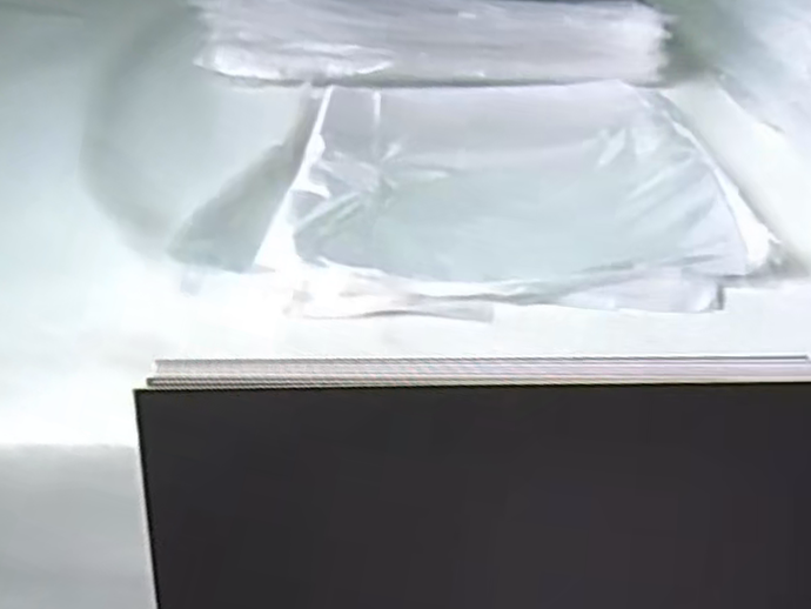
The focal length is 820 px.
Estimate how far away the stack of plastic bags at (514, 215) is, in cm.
53.5
